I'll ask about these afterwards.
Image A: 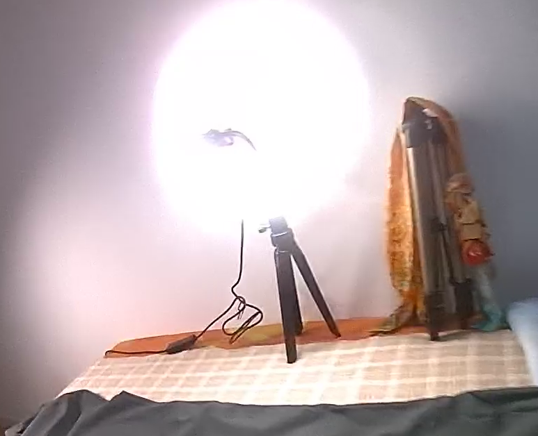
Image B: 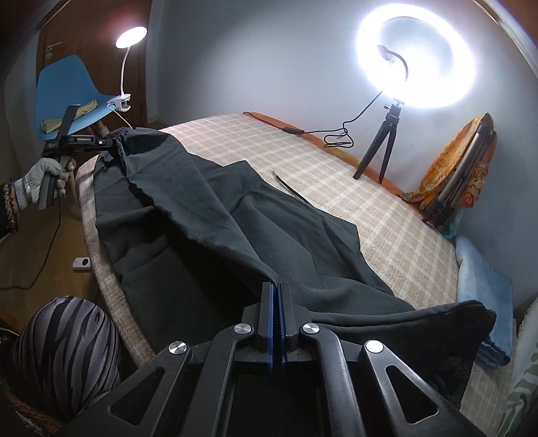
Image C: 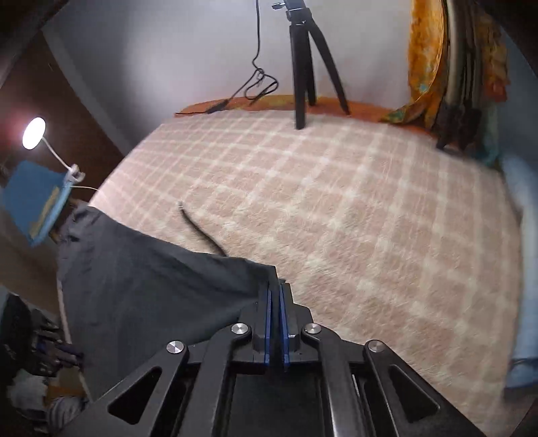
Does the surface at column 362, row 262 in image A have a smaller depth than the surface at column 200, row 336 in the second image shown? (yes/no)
no
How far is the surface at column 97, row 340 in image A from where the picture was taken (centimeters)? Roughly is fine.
92 centimeters
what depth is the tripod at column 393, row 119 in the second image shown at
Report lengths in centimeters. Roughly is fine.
35 centimeters
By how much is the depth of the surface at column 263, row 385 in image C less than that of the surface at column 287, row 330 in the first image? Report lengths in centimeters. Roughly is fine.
48 centimeters
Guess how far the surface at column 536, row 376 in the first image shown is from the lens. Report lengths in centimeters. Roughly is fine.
35 centimeters
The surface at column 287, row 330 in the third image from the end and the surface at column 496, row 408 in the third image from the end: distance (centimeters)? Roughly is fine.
31 centimeters
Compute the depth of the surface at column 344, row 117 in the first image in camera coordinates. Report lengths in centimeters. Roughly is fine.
56 centimeters
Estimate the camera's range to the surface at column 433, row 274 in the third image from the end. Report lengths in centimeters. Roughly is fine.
51 centimeters
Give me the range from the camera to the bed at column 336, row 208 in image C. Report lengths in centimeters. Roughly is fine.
18 centimeters
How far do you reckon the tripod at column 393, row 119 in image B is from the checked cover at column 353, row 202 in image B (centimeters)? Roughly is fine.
22 centimeters
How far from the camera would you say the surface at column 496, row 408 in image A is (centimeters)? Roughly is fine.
33 centimeters
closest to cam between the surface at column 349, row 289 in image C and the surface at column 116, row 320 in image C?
the surface at column 349, row 289 in image C
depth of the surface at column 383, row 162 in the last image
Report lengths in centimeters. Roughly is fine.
19 centimeters
